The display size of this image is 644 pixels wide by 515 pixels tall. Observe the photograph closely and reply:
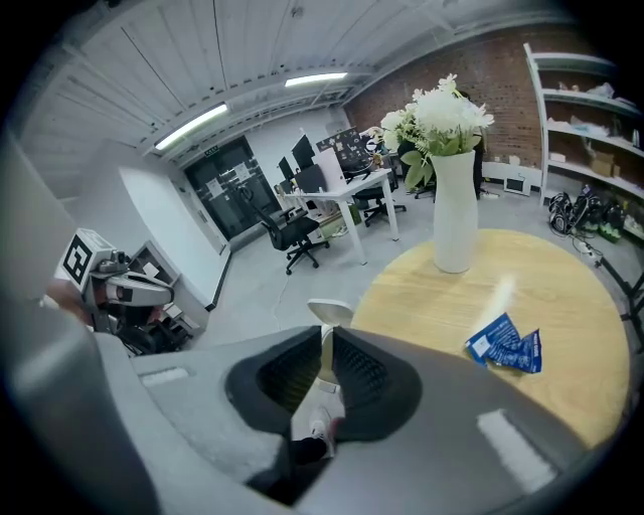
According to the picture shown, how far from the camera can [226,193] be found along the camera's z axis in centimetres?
359.1

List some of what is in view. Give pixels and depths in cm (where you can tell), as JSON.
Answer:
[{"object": "small white trash bin", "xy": [329, 310], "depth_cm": 51.2}, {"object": "crumpled blue wrapper", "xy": [507, 346]}, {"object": "round wooden table", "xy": [473, 301]}]

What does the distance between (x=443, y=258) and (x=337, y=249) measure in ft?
5.40

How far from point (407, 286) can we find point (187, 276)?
2538 mm

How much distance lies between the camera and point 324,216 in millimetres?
2233

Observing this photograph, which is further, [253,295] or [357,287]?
[253,295]

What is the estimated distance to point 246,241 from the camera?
12.946ft

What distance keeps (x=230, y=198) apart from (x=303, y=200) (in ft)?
9.52

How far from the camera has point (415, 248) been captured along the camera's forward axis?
38.6 centimetres

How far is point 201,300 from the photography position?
1816mm

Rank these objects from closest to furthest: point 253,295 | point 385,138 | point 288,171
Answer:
point 385,138
point 253,295
point 288,171

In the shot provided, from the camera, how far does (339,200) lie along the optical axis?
1.15 m

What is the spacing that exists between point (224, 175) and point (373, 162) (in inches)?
159.78

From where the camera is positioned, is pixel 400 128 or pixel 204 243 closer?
pixel 400 128

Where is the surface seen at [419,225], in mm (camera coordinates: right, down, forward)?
(1120, -340, 1651)

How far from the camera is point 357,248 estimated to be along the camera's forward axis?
55.51 inches

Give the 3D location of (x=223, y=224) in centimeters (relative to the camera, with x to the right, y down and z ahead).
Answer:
(-290.9, -83.3, 382.2)

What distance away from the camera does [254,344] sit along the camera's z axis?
6.8cm
